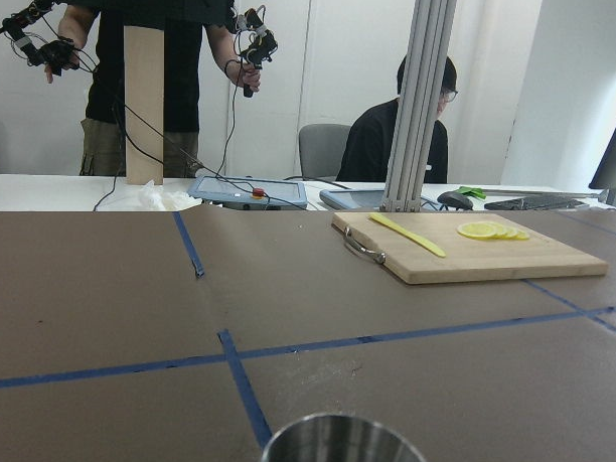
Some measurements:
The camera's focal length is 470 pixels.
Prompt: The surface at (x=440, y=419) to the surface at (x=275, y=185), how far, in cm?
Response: 100.5 centimetres

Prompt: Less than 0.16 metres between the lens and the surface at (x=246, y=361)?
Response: nope

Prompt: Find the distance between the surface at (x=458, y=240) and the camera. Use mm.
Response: 677 millimetres

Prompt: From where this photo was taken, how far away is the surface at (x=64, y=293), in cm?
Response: 44.2 centimetres

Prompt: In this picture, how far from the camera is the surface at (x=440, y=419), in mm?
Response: 327 millimetres

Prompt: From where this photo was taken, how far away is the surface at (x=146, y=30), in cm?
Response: 116.2 centimetres

